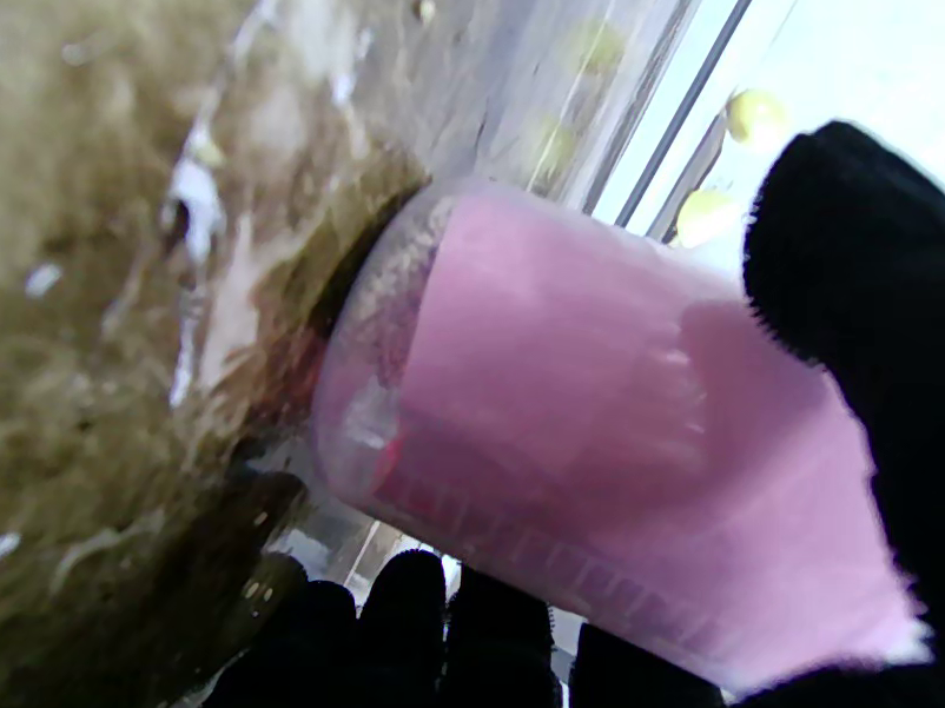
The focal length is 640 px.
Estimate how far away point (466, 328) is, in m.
0.088
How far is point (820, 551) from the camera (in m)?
0.085
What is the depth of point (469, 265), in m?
0.090
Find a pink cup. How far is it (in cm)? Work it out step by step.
Location: (570, 419)
Opposite edges: (562, 606), (720, 276)
Apparent span = sqrt((720 - 562)^2 + (606 - 276)^2) = 366 px
Actual span ≈ 5.4 cm
Depth = focal length * actual span / apparent span = 640 * 5.4 / 366 = 9.4 cm
